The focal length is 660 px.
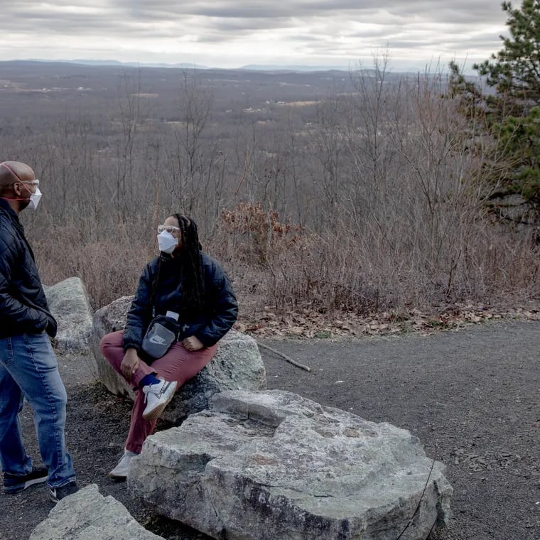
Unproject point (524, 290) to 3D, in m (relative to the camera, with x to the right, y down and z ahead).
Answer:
(4.05, 0.33, 10.53)

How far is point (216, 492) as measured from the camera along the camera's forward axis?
3479 mm

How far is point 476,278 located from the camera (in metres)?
10.7

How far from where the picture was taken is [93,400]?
6227mm

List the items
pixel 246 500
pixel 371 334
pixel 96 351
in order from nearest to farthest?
pixel 246 500, pixel 96 351, pixel 371 334

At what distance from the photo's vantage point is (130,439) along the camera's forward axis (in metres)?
4.48

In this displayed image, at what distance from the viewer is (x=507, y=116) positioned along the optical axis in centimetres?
1320

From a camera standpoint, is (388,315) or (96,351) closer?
(96,351)

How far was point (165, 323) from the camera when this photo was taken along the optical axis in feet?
15.5

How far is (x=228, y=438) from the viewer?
4.08m

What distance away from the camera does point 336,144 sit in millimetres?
26219

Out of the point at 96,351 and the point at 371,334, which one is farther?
the point at 371,334

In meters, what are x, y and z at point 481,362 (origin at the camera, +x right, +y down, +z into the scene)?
(2.24, 0.97, 7.01)

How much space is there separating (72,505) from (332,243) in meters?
8.86

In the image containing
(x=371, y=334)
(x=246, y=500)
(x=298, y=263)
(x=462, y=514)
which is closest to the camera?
(x=246, y=500)

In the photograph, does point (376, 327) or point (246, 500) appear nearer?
point (246, 500)

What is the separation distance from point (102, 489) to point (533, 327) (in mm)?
6504

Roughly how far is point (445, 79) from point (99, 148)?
29443mm

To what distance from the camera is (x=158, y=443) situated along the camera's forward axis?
390 centimetres

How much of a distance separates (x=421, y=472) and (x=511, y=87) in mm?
12732

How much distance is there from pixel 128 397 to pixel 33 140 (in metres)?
37.7

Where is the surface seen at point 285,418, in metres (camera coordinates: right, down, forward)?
(0.10, 0.95, 4.23)

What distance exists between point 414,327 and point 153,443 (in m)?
5.66
